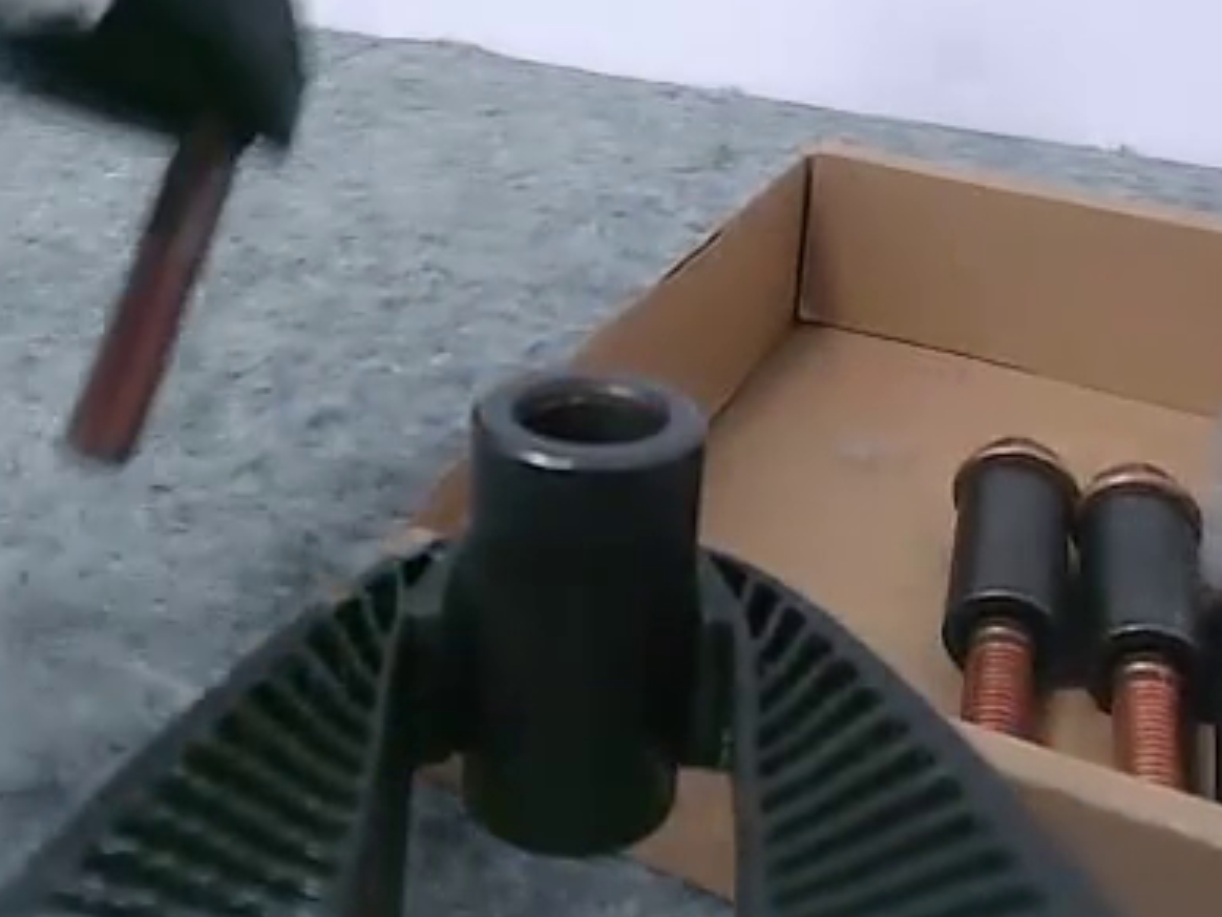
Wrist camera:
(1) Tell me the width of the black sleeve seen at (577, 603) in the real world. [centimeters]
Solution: 2.0 centimeters
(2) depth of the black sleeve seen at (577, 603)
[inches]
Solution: 4.2 inches
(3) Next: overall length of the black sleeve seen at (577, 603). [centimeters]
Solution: 3.8 centimeters
